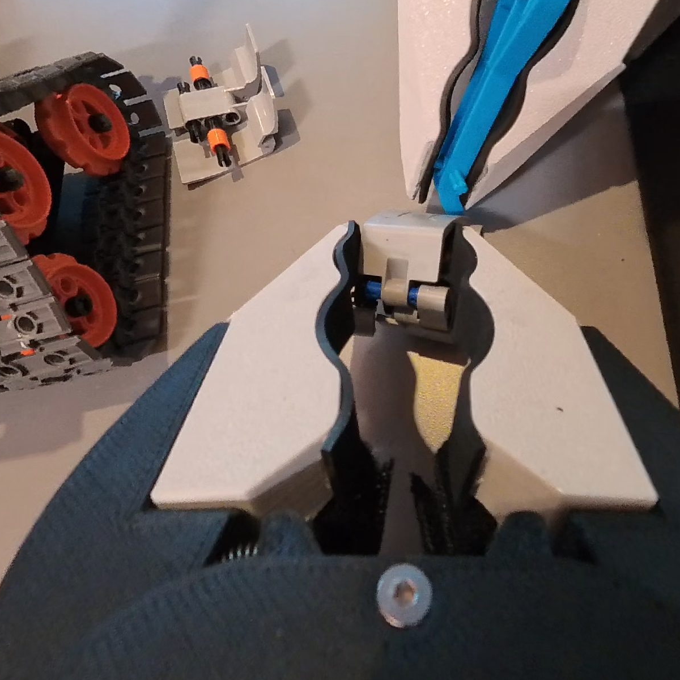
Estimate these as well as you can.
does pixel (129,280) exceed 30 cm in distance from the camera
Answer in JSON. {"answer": false}
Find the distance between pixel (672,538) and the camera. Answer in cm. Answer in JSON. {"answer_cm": 5.6}
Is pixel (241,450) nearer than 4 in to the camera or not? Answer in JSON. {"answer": true}
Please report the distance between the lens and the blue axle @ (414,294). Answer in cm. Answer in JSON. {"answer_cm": 12.4}
